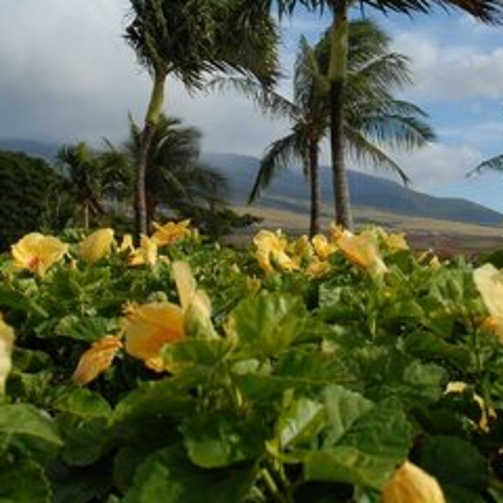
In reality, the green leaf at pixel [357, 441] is 9 centimeters wide.
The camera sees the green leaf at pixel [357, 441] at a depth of 117 centimeters.
